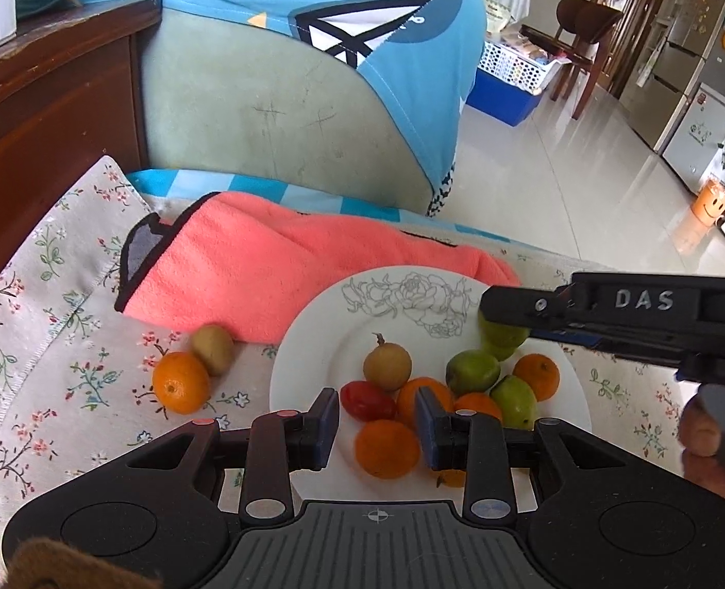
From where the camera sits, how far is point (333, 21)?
0.248m

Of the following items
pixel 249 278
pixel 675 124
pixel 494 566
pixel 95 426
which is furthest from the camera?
pixel 675 124

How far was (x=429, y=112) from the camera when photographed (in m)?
0.295

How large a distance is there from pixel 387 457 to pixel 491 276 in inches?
6.86

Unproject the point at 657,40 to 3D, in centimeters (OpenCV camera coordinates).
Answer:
(266.8, -238.8, 215.2)

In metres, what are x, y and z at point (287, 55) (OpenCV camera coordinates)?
(-0.065, -0.201, 0.275)

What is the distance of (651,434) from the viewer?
23.4cm

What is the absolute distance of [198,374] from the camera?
0.188 m

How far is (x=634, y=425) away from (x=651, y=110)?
128.62 inches

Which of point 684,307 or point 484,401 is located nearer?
point 684,307

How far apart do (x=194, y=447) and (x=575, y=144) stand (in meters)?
2.069

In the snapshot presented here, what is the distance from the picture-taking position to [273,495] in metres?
0.064

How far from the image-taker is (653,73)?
2119mm

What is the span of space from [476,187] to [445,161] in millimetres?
800

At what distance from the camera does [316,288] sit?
0.246 meters

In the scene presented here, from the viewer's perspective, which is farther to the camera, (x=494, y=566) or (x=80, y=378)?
(x=80, y=378)

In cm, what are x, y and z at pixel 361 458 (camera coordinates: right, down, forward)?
(-0.1, 8.1, 17.8)

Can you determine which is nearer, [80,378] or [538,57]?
[80,378]

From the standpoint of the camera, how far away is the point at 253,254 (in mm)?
245

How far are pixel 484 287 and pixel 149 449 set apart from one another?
0.827 ft

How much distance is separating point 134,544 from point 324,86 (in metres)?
0.329

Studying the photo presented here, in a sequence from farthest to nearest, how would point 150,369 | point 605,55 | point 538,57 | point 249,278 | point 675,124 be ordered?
point 675,124 → point 605,55 → point 538,57 → point 249,278 → point 150,369

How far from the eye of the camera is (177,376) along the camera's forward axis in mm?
182
